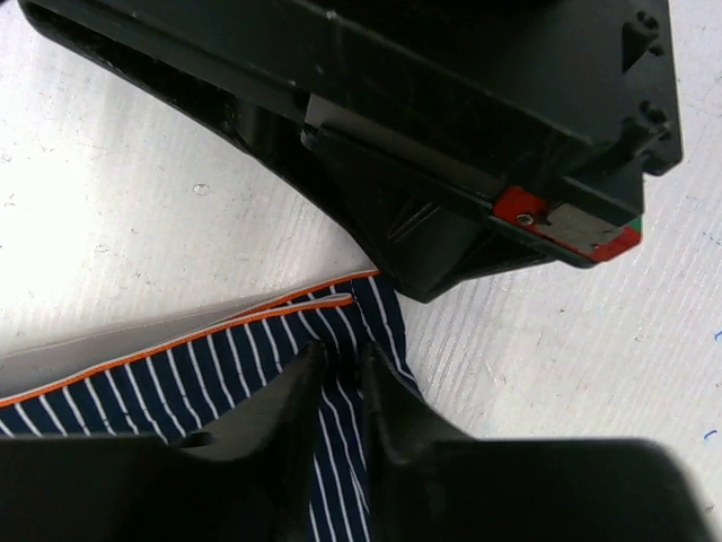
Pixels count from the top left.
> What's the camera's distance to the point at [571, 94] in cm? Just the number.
5.0
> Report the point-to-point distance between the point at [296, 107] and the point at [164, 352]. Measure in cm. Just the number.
11.4
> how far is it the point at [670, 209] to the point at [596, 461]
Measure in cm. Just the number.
15.1
